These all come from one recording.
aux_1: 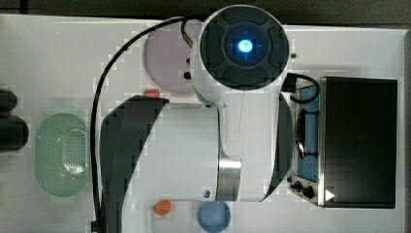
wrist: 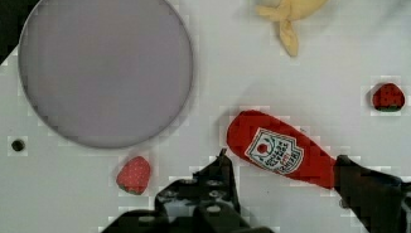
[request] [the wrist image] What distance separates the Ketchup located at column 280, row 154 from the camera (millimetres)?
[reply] 523
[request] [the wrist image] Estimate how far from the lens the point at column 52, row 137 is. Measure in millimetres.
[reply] 557
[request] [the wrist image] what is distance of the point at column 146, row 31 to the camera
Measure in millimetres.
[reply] 533
